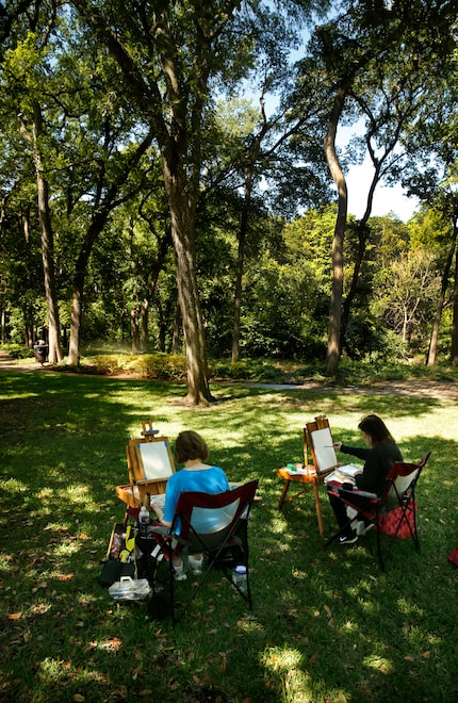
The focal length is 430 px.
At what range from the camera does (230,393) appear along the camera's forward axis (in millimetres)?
14328

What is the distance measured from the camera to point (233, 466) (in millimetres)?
6938

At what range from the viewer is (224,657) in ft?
9.73

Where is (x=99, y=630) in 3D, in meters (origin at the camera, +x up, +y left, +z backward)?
(-2.08, 0.96, -3.20)

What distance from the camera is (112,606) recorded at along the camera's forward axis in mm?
3484

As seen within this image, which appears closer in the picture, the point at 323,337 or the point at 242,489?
the point at 242,489

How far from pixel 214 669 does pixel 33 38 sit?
18.7 meters

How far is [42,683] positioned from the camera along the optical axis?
272 centimetres

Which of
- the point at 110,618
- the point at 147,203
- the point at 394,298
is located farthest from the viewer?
the point at 394,298

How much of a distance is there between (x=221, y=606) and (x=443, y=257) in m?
29.4

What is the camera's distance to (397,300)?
32.0 metres

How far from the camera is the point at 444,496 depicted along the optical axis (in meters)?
5.80

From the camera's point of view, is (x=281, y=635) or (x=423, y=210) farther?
(x=423, y=210)

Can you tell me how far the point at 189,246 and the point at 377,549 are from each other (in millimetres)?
9021

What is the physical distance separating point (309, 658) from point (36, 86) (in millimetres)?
18101

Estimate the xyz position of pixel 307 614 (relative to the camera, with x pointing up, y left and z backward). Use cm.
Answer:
(-209, -62, -342)

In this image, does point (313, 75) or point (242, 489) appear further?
point (313, 75)

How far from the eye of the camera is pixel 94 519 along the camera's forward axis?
5.00m

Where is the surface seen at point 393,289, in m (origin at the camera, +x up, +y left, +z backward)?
(4.55, -12.02, -31.41)

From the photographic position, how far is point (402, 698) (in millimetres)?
2654

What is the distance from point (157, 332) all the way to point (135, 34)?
2961cm

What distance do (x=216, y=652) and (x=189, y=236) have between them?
9.94 meters

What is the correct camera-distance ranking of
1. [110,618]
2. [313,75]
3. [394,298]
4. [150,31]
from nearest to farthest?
1. [110,618]
2. [150,31]
3. [313,75]
4. [394,298]
